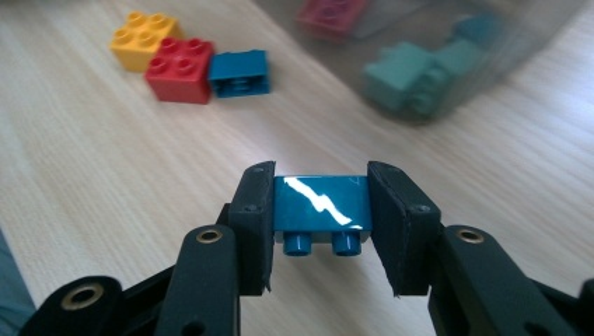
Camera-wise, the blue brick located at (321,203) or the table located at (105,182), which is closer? The blue brick sits closer.
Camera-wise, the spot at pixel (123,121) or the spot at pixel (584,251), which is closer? The spot at pixel (584,251) sits closer.
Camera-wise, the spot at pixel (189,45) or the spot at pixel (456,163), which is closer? The spot at pixel (456,163) sits closer.
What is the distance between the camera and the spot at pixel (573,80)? 0.167 m from the camera.
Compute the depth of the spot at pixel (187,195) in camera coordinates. I'd say 0.147 m.
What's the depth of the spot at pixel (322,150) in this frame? 0.155 m.
